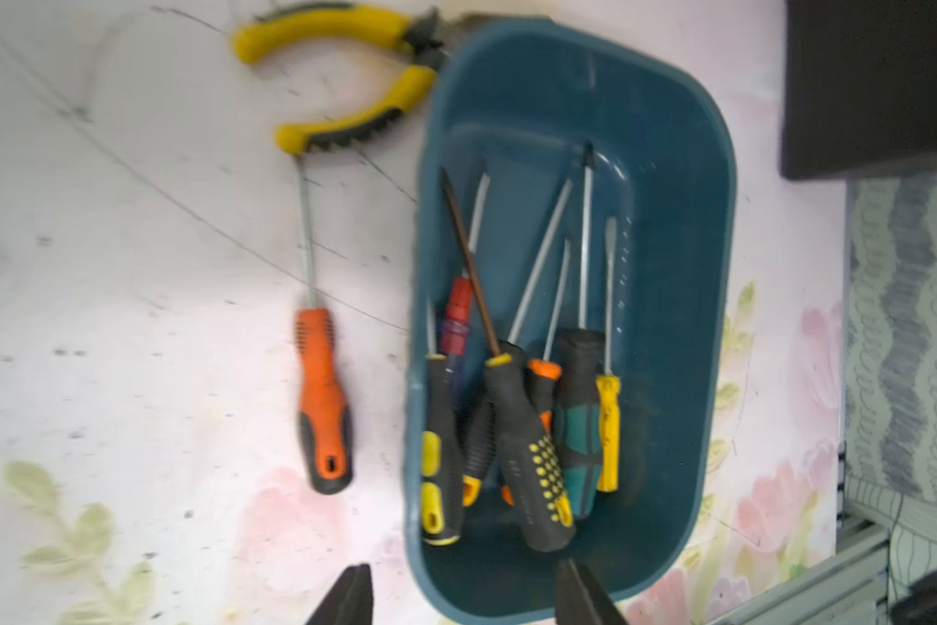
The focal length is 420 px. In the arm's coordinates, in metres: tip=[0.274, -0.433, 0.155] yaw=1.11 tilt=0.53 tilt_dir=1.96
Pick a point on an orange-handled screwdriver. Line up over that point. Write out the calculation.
Orange-handled screwdriver: at (323, 403)
Where the gripper would land: (371, 434)
Gap right in the picture ≈ -0.024 m
Gap up in the picture ≈ 0.019 m
Picture right, in the arm's axes = (cos(yaw), sin(yaw)) = (cos(1.11), sin(1.11)) = (0.445, 0.896)
Picture up, in the arm's axes = (-sin(yaw), cos(yaw)) = (-0.896, 0.445)
Move = gap right × picture right + gap up × picture up = -0.024 × (0.445, 0.896) + 0.019 × (-0.896, 0.445) = (-0.028, -0.013) m
New position = tip + move = (0.274, -0.433) + (-0.028, -0.013) = (0.246, -0.446) m
Length of the move = √((-0.028)² + (-0.013)²) = 0.031 m
Lined up before the move (within 0.02 m)? 0.031 ≥ 0.02, so no
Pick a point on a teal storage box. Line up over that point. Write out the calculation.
Teal storage box: at (668, 202)
Where the gripper would land: (371, 434)
Gap right in the picture ≈ 0.174 m
Gap up in the picture ≈ 0.122 m
Picture right, in the arm's axes = (cos(yaw), sin(yaw)) = (cos(1.11), sin(1.11)) = (0.445, 0.896)
Picture up, in the arm's axes = (-sin(yaw), cos(yaw)) = (-0.896, 0.445)
Move = gap right × picture right + gap up × picture up = 0.174 × (0.445, 0.896) + 0.122 × (-0.896, 0.445) = (-0.032, 0.210) m
New position = tip + move = (0.274, -0.433) + (-0.032, 0.210) = (0.242, -0.223) m
Length of the move = √((-0.032)² + 0.210²) = 0.212 m
Lined up before the move (within 0.02 m)? 0.212 ≥ 0.02, so no
